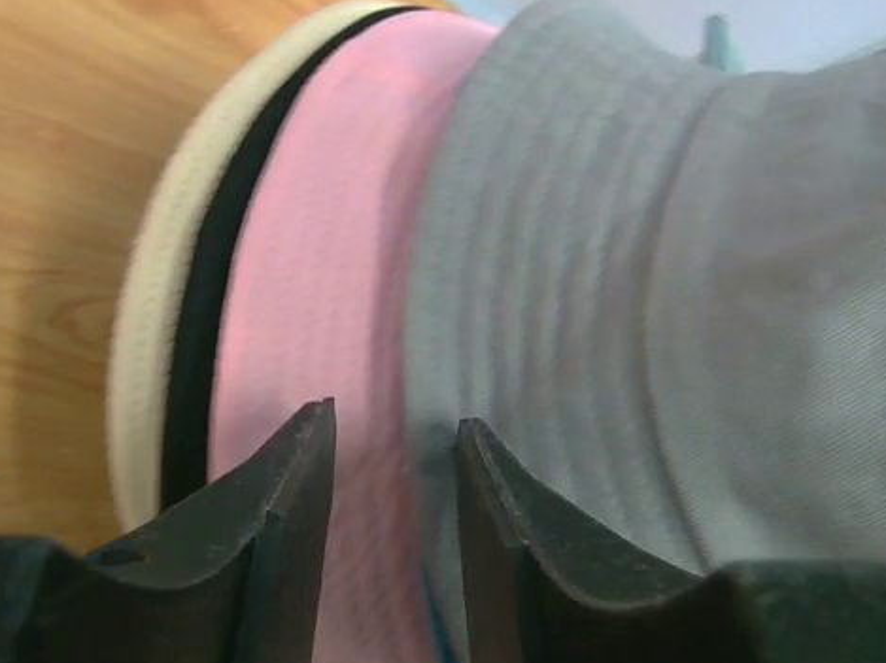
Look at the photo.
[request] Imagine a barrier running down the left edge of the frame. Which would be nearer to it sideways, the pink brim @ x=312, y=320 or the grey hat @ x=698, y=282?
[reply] the pink brim
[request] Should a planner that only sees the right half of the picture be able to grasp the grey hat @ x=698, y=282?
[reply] yes
